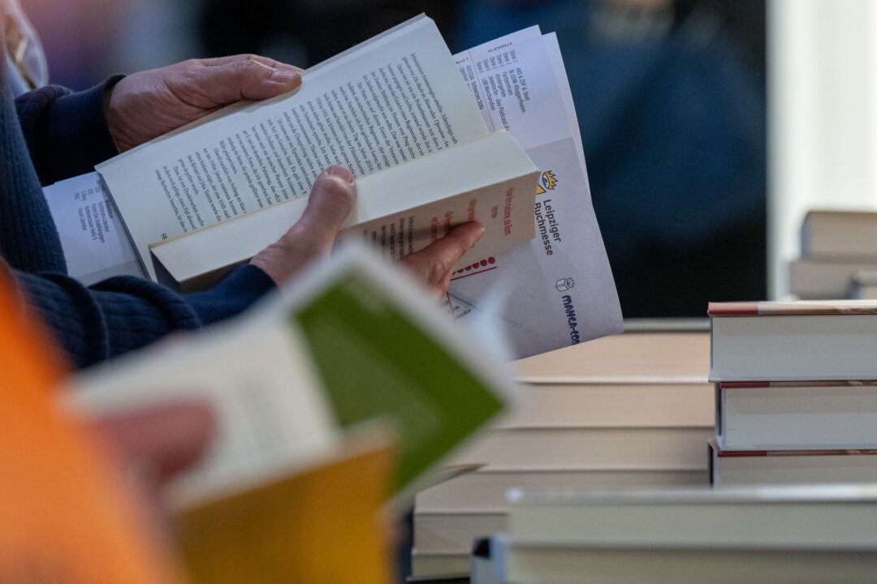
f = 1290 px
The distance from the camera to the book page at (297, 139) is 73.0 cm.
